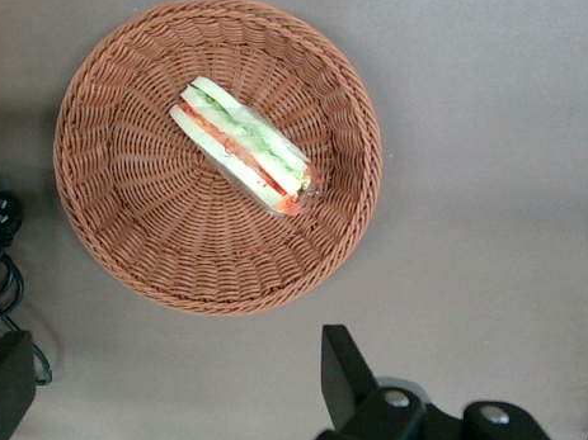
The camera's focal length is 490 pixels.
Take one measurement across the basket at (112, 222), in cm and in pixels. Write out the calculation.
Physical size ≈ 29.2 cm
Opposite edges: (53, 156), (381, 156)
Size in the image = 381 - 53 = 328 px
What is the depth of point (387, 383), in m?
0.55
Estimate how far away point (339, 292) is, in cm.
52.8
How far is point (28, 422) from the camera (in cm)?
58.2
